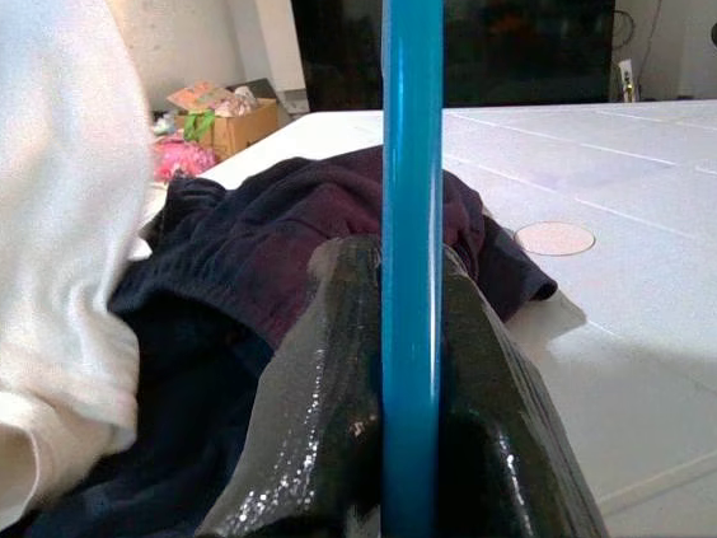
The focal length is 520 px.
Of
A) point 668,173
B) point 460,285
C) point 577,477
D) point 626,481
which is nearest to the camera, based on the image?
point 577,477

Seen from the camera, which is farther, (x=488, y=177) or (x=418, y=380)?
(x=488, y=177)

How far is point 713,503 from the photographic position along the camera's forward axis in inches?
7.22

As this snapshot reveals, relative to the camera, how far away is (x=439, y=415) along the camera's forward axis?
0.201 ft

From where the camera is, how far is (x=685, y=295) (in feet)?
0.966

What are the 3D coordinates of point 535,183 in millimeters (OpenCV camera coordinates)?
(163, -79, 472)

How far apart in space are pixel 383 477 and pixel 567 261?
32.1cm

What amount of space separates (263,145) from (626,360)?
0.623 metres

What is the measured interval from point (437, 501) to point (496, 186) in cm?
45.8

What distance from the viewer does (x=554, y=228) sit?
1.290 feet

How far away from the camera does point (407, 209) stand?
0.062m

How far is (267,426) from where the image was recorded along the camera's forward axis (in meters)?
0.057

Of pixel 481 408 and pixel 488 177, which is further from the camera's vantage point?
pixel 488 177

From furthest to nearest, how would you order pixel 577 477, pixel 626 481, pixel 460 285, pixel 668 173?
pixel 668 173
pixel 626 481
pixel 460 285
pixel 577 477

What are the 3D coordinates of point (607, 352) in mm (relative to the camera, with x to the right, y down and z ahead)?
(126, 43, 263)

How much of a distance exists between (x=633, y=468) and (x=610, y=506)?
0.070 feet

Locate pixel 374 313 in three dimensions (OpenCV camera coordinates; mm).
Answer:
(2, 6, 71)

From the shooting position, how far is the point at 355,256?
8.4 centimetres

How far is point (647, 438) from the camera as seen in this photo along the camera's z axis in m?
0.212

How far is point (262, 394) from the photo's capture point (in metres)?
0.063

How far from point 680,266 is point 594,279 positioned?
0.055 metres

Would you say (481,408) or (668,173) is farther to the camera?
(668,173)

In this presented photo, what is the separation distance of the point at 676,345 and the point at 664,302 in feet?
0.132
